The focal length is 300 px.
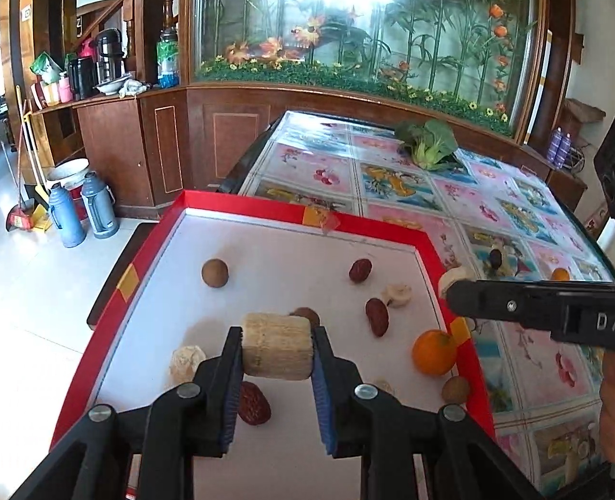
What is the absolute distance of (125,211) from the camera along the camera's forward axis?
55.47 inches

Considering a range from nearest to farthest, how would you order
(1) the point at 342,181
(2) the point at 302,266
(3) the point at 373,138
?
(2) the point at 302,266 < (1) the point at 342,181 < (3) the point at 373,138

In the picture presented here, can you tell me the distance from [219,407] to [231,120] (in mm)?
1414

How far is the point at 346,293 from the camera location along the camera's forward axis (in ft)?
0.790

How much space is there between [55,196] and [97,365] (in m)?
1.459

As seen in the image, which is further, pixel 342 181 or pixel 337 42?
pixel 337 42

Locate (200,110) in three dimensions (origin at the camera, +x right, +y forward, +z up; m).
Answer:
(-0.497, 1.244, 0.681)

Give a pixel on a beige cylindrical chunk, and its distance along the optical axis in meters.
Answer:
(276, 346), 0.102 meters

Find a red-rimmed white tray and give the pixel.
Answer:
[431,254]

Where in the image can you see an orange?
(559, 274)

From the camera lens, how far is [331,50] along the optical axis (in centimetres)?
113.1

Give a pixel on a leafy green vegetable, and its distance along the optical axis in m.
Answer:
(427, 143), 0.491 m

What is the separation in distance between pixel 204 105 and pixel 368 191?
3.819 feet

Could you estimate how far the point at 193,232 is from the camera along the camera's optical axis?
260mm

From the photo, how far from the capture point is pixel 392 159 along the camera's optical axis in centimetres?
53.3

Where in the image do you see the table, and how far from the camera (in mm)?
[398,187], 437 mm

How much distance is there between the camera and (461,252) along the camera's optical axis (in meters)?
0.331

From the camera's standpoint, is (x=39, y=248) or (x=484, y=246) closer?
(x=484, y=246)

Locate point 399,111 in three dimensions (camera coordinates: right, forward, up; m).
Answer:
(0.437, 1.211, 0.635)

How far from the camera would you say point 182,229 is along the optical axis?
0.853ft

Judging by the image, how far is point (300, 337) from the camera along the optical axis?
0.105 m

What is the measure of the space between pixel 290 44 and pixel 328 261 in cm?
125.7
